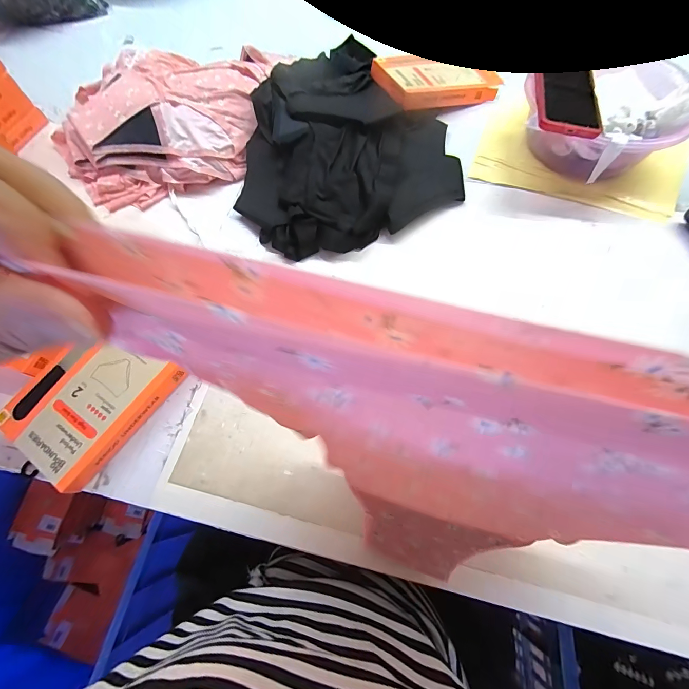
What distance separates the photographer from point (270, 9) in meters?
0.765

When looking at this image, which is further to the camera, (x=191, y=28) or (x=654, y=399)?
(x=191, y=28)

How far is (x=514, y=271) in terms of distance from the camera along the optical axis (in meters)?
0.460

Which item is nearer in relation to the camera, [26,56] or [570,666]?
[570,666]

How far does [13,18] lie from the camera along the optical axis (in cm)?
70.6

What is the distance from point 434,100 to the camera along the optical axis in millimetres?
563

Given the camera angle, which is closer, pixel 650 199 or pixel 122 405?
pixel 122 405

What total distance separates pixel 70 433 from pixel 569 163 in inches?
29.35

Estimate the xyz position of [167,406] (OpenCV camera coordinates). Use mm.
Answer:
(-211, 74, 392)

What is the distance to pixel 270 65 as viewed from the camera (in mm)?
552

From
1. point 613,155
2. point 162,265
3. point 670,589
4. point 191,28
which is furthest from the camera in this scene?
point 191,28

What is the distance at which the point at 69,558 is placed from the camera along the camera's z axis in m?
0.958

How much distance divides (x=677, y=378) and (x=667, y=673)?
1.107 meters

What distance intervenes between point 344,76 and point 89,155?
44.6cm

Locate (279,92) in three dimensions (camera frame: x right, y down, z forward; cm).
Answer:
(-10.6, -41.2, 53.7)

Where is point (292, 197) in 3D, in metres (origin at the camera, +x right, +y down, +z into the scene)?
(-0.075, -0.212, 0.474)

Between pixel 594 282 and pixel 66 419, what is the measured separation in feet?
2.198

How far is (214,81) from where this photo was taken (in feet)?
1.712

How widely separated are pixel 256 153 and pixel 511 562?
632 mm

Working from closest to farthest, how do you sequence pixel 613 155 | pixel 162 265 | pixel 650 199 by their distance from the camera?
pixel 162 265
pixel 613 155
pixel 650 199

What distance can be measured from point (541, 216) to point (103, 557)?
133.6 centimetres

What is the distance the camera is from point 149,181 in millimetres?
527

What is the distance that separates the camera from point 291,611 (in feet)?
1.059
